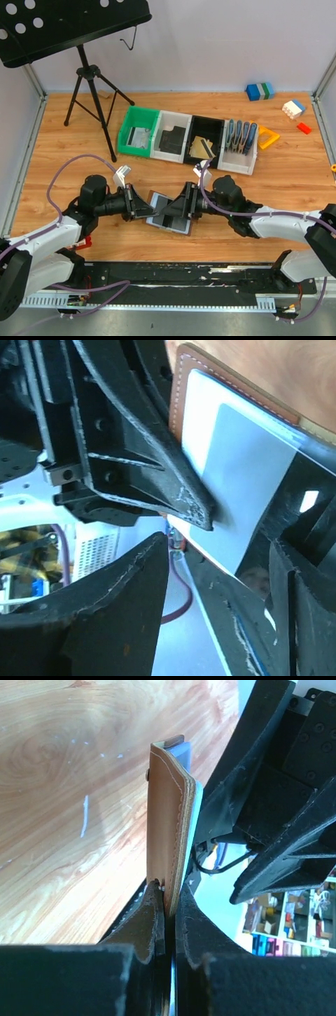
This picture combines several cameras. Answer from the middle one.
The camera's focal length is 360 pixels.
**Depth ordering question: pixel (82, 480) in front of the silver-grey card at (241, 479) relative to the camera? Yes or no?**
No

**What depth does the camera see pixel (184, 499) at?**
Around 16.9 centimetres.

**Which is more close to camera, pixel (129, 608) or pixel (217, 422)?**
Pixel (129, 608).

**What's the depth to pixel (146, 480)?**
The depth is 19.2 centimetres.

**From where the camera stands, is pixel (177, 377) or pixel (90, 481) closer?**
I'd say pixel (177, 377).

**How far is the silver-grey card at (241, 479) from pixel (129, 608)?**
Somewhere around 7.1 centimetres.

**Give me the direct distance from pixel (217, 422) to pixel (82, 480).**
About 10.5 centimetres apart.

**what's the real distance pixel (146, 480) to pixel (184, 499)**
approx 3.1 centimetres

